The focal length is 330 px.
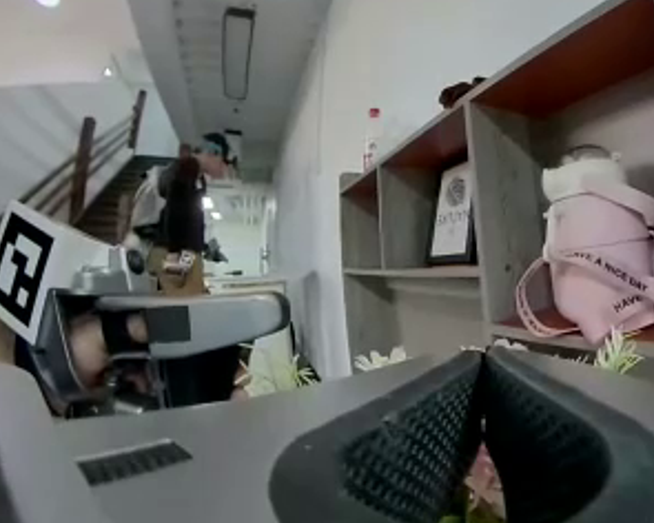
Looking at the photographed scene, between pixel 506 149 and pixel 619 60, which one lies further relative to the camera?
pixel 506 149

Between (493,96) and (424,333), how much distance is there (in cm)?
66.6

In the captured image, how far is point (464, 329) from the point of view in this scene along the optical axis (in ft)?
2.260

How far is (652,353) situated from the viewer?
0.553ft

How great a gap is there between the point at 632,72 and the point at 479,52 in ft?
1.328

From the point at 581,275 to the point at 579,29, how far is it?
23.7 centimetres

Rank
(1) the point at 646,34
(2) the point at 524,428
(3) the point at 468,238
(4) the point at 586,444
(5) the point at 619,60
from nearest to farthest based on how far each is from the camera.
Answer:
(4) the point at 586,444 → (2) the point at 524,428 → (1) the point at 646,34 → (5) the point at 619,60 → (3) the point at 468,238

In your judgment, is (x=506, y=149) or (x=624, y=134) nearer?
(x=624, y=134)

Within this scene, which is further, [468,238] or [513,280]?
[468,238]

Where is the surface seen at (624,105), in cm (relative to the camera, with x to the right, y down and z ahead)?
(33.7, -17.6, 25.5)

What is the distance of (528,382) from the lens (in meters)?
0.079

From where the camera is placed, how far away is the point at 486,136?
361 mm

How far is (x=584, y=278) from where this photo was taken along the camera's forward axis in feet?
0.794

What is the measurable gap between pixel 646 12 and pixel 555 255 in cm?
24.8

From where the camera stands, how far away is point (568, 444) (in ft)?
0.210

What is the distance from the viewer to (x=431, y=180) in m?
0.708

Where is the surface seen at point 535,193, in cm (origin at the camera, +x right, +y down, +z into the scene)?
(26.8, -8.2, 37.5)

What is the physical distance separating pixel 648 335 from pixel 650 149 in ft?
0.731

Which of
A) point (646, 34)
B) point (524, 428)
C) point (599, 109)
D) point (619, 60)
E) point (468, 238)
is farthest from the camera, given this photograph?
point (468, 238)

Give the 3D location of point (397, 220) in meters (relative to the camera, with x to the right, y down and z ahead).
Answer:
(0.144, -0.083, 0.700)

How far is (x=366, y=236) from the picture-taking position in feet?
3.397

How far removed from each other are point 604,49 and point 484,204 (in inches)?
8.84

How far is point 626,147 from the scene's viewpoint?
10.32 inches
